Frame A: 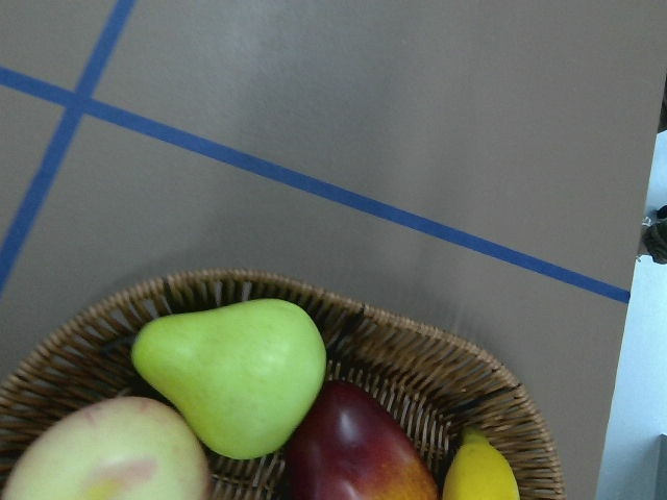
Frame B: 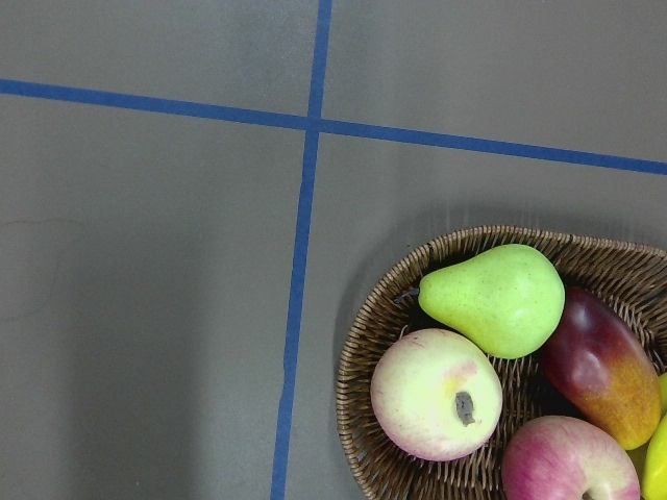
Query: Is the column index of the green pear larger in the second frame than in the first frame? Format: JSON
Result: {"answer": "yes"}
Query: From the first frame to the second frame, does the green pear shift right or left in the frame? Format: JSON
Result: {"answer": "right"}
